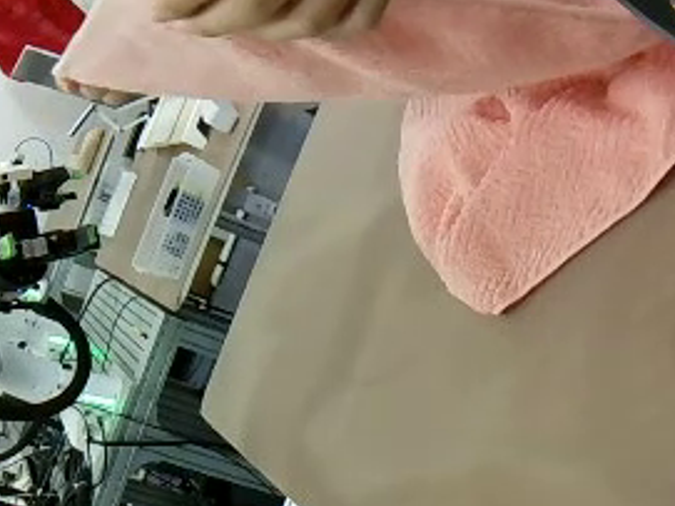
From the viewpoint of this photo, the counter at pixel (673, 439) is 49.7 cm away.
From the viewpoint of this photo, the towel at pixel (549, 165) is 67.6 cm away.
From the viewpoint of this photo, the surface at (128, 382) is 196.5 cm away.
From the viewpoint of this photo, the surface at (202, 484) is 254.1 cm away.
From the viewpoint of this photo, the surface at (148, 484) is 246.6 cm away.
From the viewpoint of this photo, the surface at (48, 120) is 357.9 cm away.
